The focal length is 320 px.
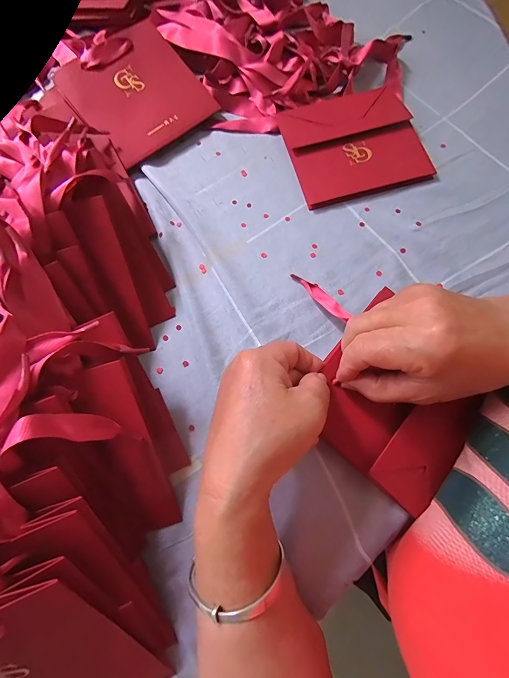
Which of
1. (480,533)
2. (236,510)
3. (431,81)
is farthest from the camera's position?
(431,81)

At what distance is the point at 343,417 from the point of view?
24.4 centimetres

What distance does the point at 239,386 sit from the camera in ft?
0.631

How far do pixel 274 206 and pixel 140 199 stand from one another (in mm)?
151

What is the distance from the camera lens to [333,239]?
335 millimetres

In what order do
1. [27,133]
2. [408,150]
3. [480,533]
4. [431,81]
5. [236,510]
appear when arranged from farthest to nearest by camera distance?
[431,81] → [408,150] → [27,133] → [480,533] → [236,510]

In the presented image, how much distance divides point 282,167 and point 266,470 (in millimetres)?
335

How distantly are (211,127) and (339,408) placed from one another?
1.217ft

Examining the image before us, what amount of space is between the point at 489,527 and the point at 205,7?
25.13 inches

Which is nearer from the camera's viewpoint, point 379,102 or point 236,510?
point 236,510

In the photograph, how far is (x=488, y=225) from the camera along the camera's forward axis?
32.6cm

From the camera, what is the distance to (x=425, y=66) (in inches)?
18.10

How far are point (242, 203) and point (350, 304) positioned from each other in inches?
6.55

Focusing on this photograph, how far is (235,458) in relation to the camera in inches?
6.71

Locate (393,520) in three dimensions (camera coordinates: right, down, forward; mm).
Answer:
(106, 138, 245)

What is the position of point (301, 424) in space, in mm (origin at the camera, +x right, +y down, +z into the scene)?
(26, 48, 180)

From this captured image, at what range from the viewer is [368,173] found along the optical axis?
0.350m

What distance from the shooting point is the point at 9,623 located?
158 mm

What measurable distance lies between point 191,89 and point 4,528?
0.468 metres

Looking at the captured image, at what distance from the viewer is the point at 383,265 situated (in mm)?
318

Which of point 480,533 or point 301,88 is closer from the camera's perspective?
point 480,533

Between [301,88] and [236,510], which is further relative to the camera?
[301,88]

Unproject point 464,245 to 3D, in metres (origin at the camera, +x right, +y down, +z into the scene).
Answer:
(0.207, -0.092, 0.318)
